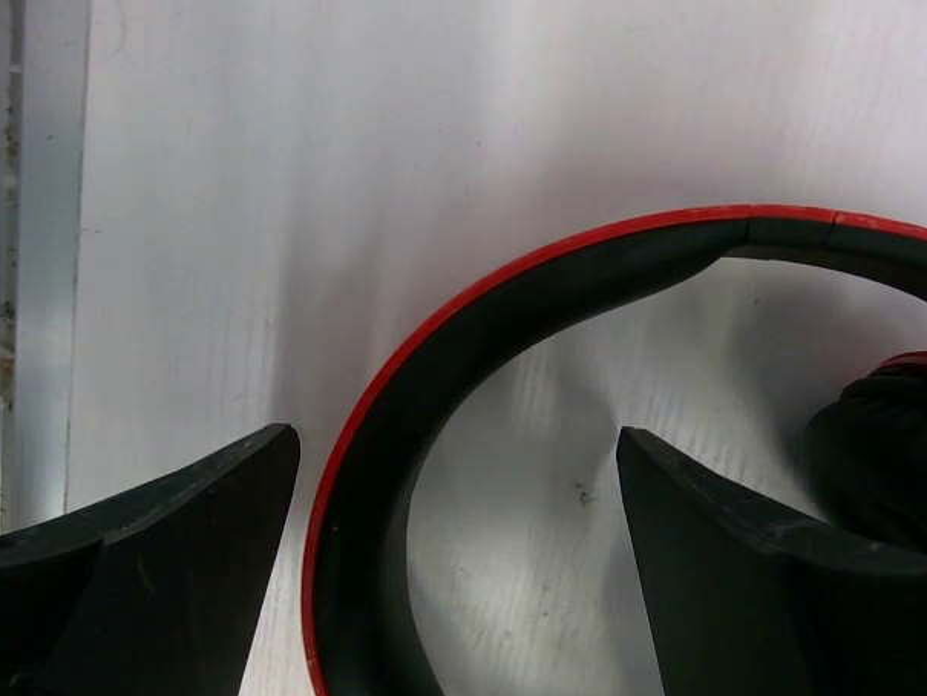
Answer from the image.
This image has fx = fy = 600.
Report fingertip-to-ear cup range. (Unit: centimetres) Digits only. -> 9
